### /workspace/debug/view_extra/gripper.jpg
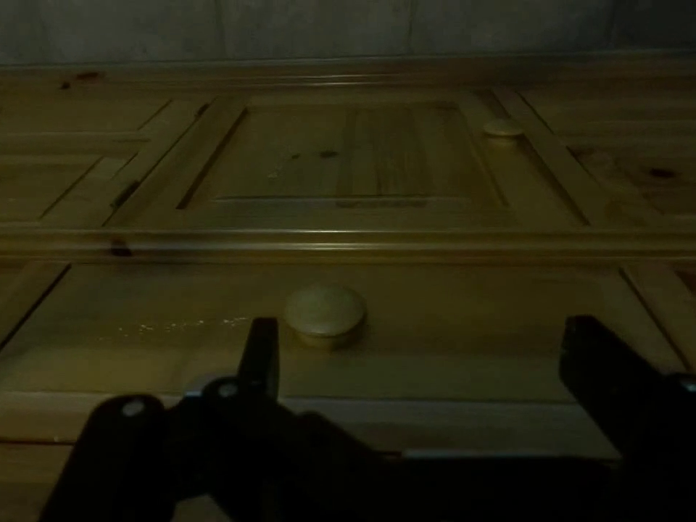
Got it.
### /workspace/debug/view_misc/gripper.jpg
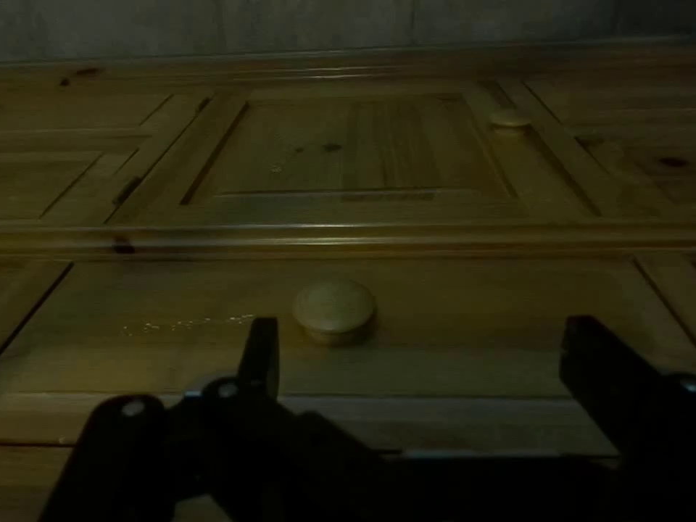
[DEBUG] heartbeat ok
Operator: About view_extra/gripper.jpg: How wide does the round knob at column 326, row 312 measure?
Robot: 1.8 in
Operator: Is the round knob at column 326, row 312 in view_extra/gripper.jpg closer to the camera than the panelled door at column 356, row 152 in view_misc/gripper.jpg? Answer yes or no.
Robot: Yes
